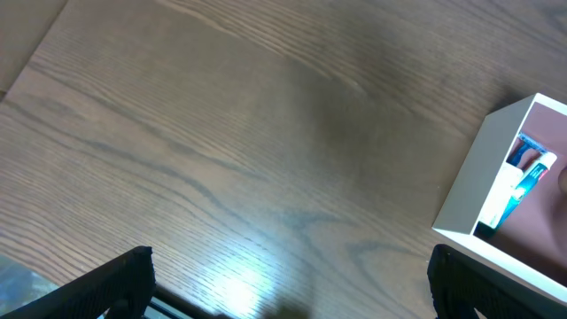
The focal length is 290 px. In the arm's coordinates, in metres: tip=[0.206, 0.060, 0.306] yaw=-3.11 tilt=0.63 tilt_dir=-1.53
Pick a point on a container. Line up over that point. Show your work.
Container: at (465, 190)
Spot straight below the gripper: (286, 222)
Offset right in the image ≈ 0.230 m
Offset up in the image ≈ 0.043 m
Image right, in the arm's axes = (cos(yaw), sin(yaw)) = (cos(-3.11), sin(-3.11)) = (-1.000, -0.032)
Image up, in the arm's axes = (-sin(yaw), cos(yaw)) = (0.032, -1.000)
Move = offset right × image right + offset up × image up = 0.230 × (-1.000, -0.032) + 0.043 × (0.032, -1.000) = (-0.229, -0.050) m
New position = tip + move = (0.206, 0.060) + (-0.229, -0.050) = (-0.023, 0.010) m
Length of the move = √((-0.229)² + (-0.050)²) = 0.234 m
Already lined up (within 0.02 m)? 0.234 ≥ 0.02, so no
